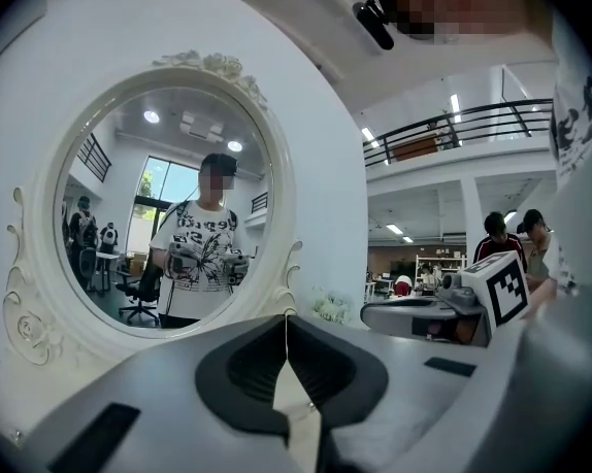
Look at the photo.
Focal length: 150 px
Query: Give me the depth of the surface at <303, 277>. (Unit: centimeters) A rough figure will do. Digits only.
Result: 44
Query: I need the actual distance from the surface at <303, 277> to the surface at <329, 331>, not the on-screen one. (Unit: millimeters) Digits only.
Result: 359
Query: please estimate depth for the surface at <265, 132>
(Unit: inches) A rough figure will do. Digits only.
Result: 14
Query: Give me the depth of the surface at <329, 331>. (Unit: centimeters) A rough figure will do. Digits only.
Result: 8
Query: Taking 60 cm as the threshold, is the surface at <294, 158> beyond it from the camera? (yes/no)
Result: No
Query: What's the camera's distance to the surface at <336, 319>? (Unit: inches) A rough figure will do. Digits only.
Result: 14
